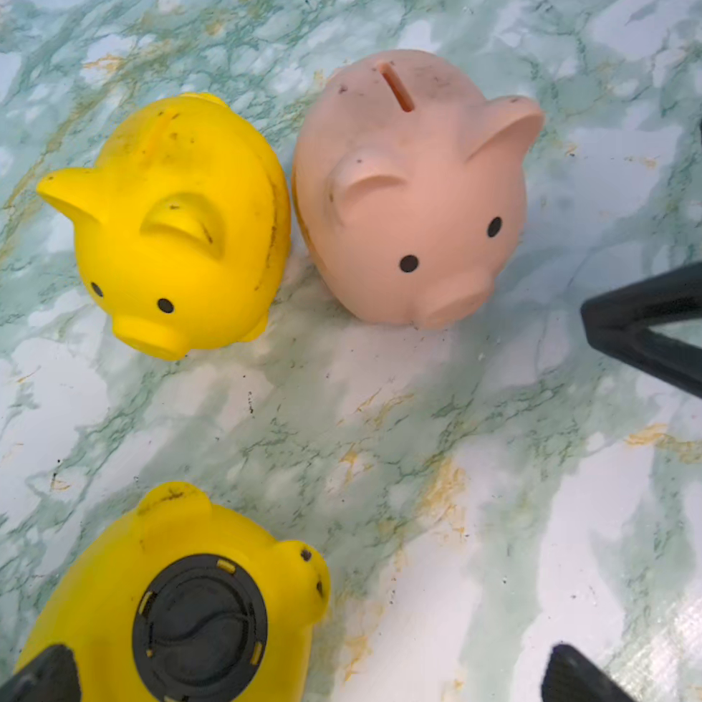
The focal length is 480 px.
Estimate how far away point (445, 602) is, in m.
0.225
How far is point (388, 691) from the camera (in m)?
0.218
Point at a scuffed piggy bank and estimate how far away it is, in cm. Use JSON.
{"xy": [178, 210], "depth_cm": 18.1}
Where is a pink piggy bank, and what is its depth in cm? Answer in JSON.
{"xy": [407, 177], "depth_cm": 17.9}
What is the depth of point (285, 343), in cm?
27.5
